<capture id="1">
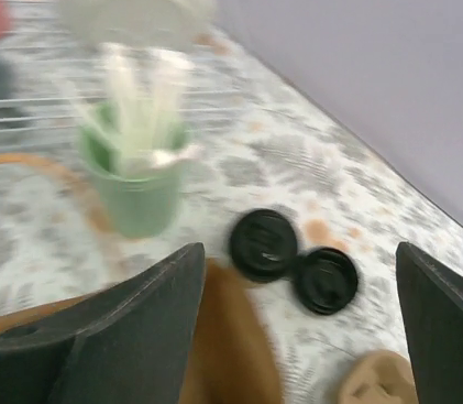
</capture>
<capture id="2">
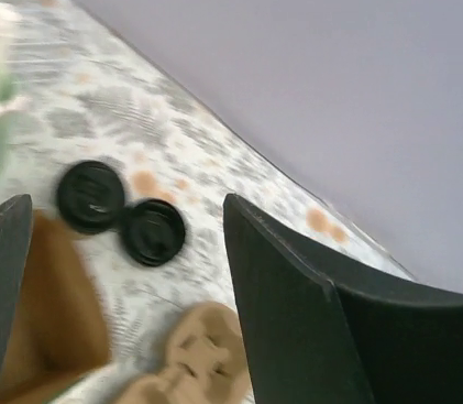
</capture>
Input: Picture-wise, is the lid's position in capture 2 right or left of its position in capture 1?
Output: left
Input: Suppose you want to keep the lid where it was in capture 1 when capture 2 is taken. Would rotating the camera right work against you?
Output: yes
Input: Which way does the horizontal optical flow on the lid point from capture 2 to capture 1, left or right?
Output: right
